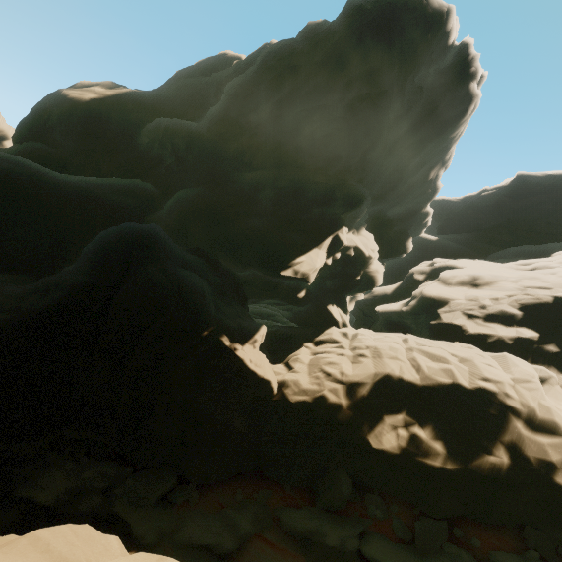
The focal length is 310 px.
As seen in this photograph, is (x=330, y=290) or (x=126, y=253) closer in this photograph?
(x=126, y=253)

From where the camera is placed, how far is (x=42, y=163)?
27268mm

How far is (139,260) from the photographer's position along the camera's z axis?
11635 millimetres

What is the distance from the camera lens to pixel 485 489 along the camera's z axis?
37.6ft

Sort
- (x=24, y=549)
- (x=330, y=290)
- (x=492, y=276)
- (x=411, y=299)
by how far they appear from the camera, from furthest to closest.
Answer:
(x=411, y=299) > (x=492, y=276) > (x=330, y=290) > (x=24, y=549)

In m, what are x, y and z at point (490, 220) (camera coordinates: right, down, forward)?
(31.95, -9.19, 46.85)

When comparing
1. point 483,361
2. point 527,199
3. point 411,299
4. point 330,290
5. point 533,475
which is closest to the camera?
point 533,475

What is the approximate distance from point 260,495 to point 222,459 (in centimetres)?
207

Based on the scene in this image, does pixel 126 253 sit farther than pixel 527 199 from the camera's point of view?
No

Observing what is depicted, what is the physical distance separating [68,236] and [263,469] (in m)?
14.1

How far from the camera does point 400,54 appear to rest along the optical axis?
21.3m

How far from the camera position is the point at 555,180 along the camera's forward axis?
134 ft

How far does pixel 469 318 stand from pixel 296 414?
12.4 m

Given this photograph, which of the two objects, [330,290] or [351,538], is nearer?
[351,538]

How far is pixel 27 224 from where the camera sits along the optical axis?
1444 centimetres

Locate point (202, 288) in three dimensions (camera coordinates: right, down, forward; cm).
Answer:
(-307, 29, 1242)

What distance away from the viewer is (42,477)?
1155 centimetres

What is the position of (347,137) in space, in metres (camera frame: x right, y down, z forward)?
(4.41, -9.47, 20.31)

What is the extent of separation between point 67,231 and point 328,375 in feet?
46.3

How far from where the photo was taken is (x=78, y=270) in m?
12.1

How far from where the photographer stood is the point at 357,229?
22.1m

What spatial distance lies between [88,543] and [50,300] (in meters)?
7.98

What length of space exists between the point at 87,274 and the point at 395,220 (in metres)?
29.4
